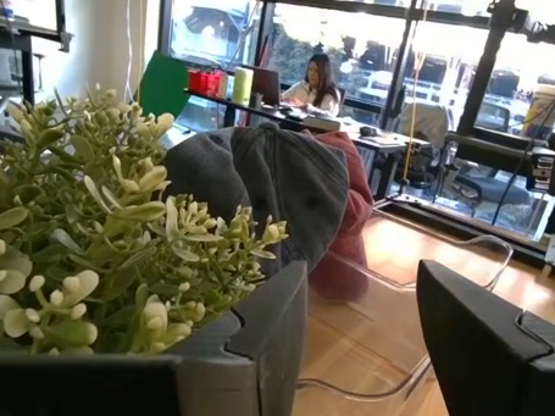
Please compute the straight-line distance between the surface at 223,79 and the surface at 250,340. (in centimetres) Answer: 266.5
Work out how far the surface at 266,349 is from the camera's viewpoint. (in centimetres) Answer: 6.4
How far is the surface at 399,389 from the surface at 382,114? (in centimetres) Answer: 353.5
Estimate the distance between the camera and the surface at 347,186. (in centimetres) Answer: 34.0
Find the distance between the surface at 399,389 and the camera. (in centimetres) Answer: 33.1
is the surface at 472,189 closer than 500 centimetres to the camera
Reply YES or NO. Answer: YES.
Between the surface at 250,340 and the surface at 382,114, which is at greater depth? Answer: surface at 382,114
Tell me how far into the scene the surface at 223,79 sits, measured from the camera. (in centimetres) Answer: 257.3
